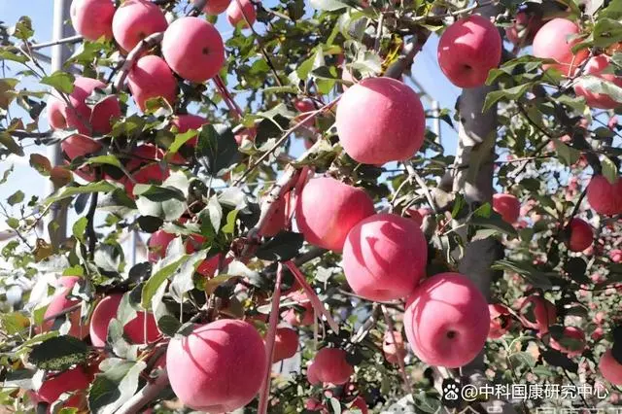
Input: How wide do my fingers need to spread to hold the ripe apple at column 217, row 365? Reply in plain English.
Output: Maybe 8.5 cm.
Input: Depth estimate for the green leaf at column 82, row 190, please. Reply in plain English.
Output: About 92.8 cm from the camera.
Input: How long would the green leaf at column 82, row 190 be if I held it up to a ruler? Reply in plain English.
Output: I'd guess 7.3 cm.
